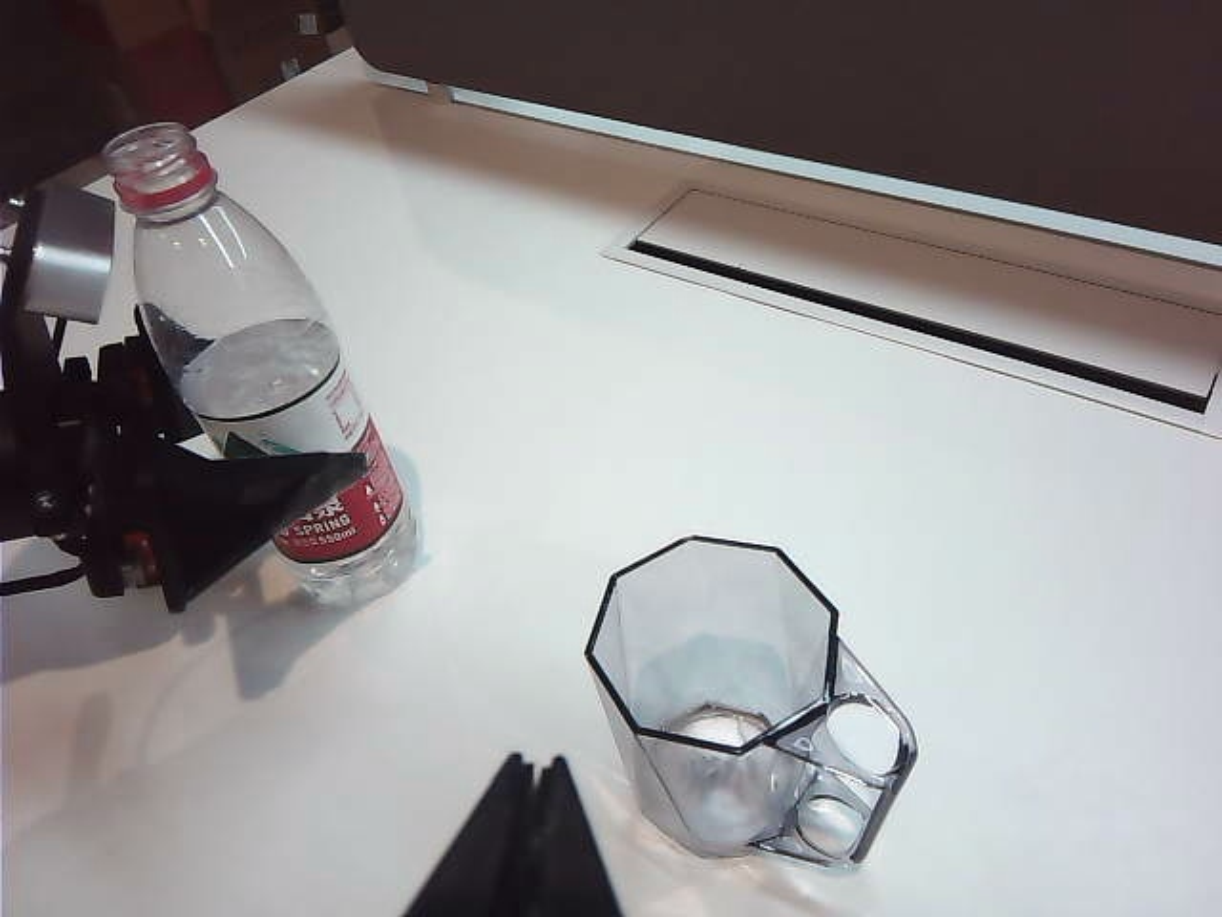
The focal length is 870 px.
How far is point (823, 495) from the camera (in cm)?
45.2
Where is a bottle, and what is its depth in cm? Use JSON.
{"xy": [231, 310], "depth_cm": 32.8}
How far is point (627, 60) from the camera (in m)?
0.691
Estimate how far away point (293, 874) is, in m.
0.342
